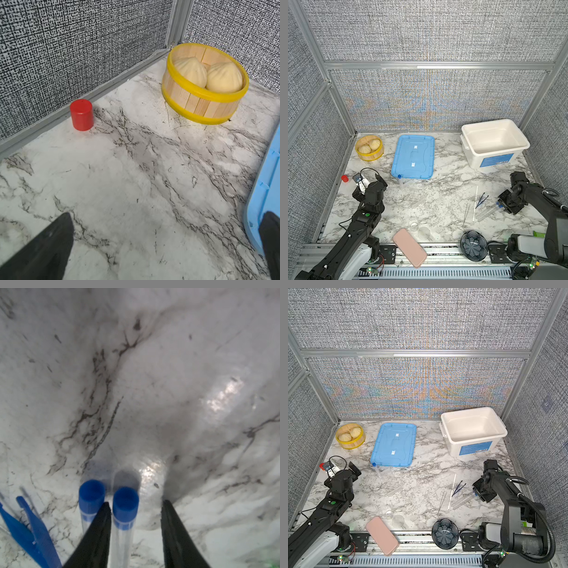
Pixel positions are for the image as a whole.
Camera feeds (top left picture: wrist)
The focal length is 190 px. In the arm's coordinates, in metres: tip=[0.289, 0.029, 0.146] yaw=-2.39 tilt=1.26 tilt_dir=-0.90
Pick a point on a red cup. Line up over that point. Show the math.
Red cup: pixel (81, 115)
Spot straight below the gripper: (132, 272)
Error right in the picture ~ -0.093 m
Error up in the picture ~ 0.158 m
Picture right, in the arm's axes = (cos(yaw), sin(yaw)) = (cos(-2.39), sin(-2.39)) = (-0.731, -0.683)
Picture up, in the arm's axes = (-sin(yaw), cos(yaw)) = (0.683, -0.731)
Move = error right * picture right + error up * picture up = -0.093 * (-0.731, -0.683) + 0.158 * (0.683, -0.731) = (0.176, -0.052) m
Goal = tip + move = (0.289, 0.029) + (0.176, -0.052) = (0.465, -0.023) m
Length of the move = sqrt(0.176**2 + (-0.052)**2) = 0.184 m
Lined up before moving (within 0.02 m)? 0.184 >= 0.02, so no
